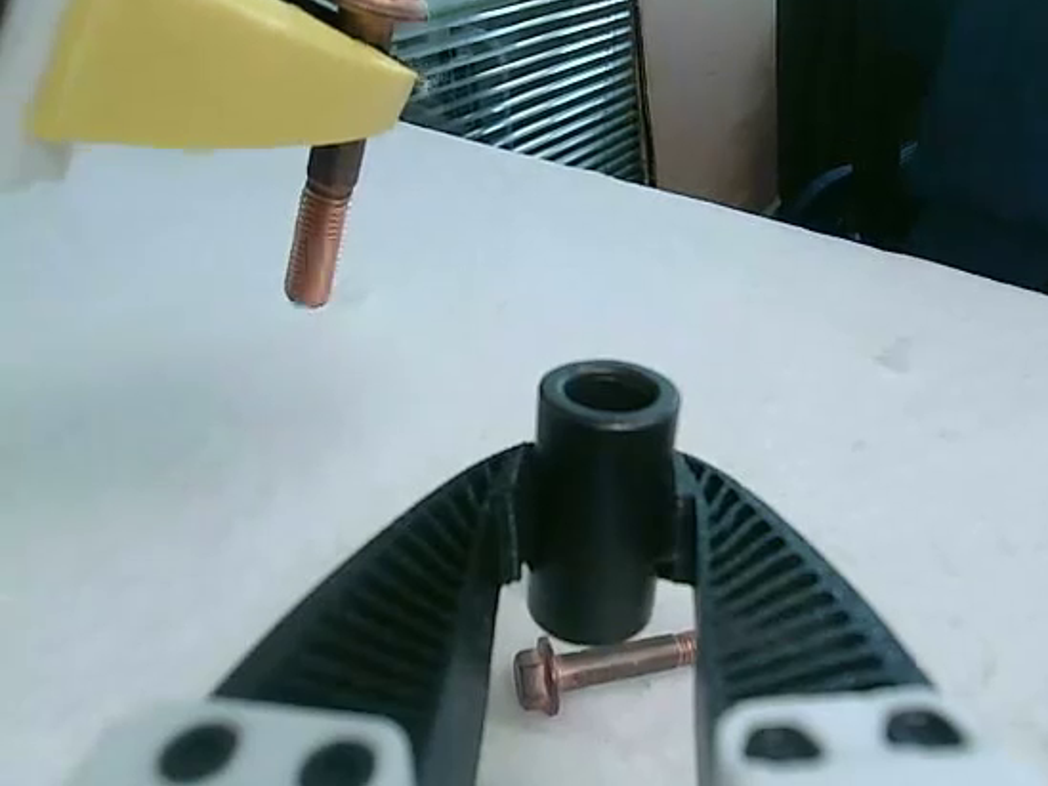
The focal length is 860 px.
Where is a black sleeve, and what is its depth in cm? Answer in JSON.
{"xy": [606, 493], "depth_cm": 11.9}
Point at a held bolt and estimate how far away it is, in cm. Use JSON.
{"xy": [319, 241], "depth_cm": 17.4}
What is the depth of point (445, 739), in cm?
8.3
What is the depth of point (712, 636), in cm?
9.1
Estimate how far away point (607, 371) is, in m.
0.130
